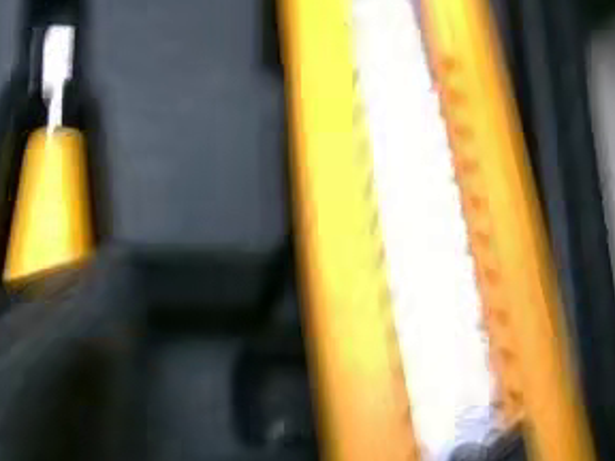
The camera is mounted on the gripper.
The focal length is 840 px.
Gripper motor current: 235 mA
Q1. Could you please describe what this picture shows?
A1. A blurry close-up shows a long yellow-orange object with a bright white strip down its middle, beside a smaller yellow-orange piece with a pale metallic-looking tip, against dark molded surfaces.

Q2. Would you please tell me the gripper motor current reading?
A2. 235 mA

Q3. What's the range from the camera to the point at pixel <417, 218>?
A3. around 10.5cm

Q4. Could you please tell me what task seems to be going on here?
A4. Possibly handling tools, though it's unclear.

